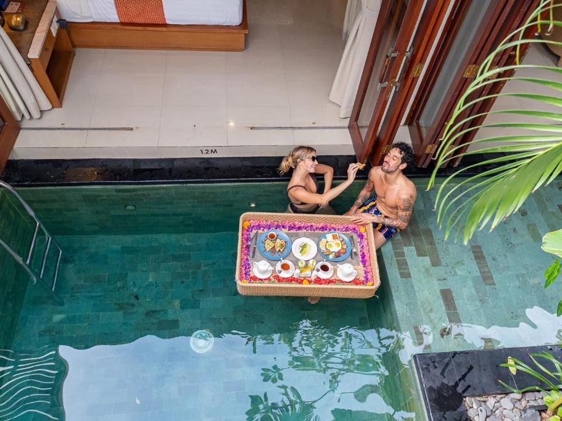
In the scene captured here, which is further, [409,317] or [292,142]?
[292,142]

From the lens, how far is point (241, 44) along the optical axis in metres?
5.40

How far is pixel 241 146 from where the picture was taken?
14.4ft

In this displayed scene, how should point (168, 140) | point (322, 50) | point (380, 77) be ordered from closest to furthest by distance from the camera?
point (380, 77) → point (168, 140) → point (322, 50)

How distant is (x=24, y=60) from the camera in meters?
4.06

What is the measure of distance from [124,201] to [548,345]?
3836 mm

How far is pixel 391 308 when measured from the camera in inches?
142

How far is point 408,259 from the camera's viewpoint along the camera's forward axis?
384 cm

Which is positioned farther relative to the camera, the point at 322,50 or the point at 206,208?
the point at 322,50

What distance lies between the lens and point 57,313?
386cm

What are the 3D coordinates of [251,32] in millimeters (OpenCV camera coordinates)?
(-394, -2382, 5767)

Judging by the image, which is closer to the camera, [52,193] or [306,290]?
[306,290]

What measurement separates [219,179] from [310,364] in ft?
6.09

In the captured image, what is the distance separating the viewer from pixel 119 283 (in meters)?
4.08

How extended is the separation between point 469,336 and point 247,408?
188 centimetres

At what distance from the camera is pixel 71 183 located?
3880 mm

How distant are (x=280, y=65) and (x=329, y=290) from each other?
127 inches

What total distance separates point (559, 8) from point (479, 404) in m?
4.83

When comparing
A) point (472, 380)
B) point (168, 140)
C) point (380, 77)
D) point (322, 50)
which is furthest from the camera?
point (322, 50)

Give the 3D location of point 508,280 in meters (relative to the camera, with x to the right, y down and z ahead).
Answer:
(2.00, 0.62, 3.74)

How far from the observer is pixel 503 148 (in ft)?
4.84

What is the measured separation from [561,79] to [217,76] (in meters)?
4.16

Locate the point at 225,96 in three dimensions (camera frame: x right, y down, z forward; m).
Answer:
(-0.63, -1.29, 4.90)
